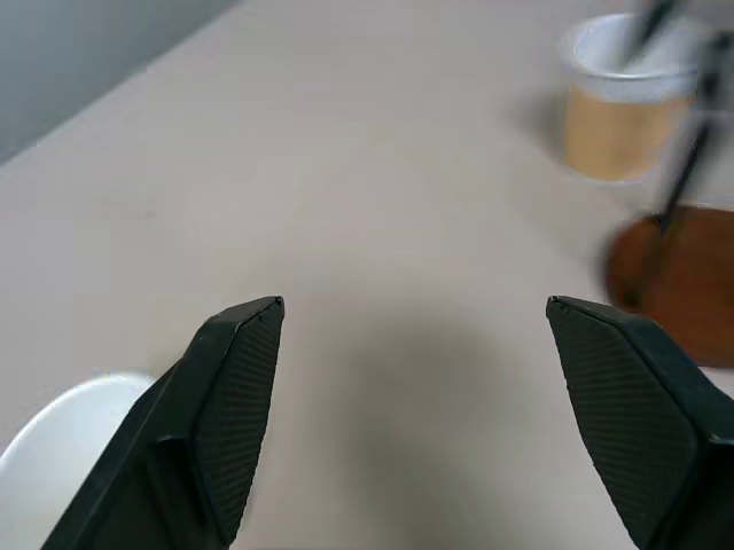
Prompt: Which is further off, the point at [93, 408] or the point at [710, 435]?
Response: The point at [93, 408].

Prompt: what is distance of the point at [610, 177] to the camera
Answer in cm. Roughly is fine.
Response: 31 centimeters.

Prompt: Compare the depth of the point at [646, 332] and the point at [570, 267]. Which is farther?
Response: The point at [570, 267].

Prompt: Can you estimate how far the point at [77, 497] is from the point at [646, 332], in cm? Roughly is fine.
Response: 9 centimeters.

Prompt: Tell me: the point at [77, 497] or the point at [265, 369], which is nearer the camera?
Response: The point at [77, 497].

Prompt: Roughly how far is the point at [570, 267] from the point at [265, 369] in the actual scene, in cm? Roughly is fine.
Response: 24 centimeters.

Prompt: Please give distance of the point at [93, 408] from the point at [610, 177]. Answer in cm. Roughly is fine.
Response: 33 centimeters.

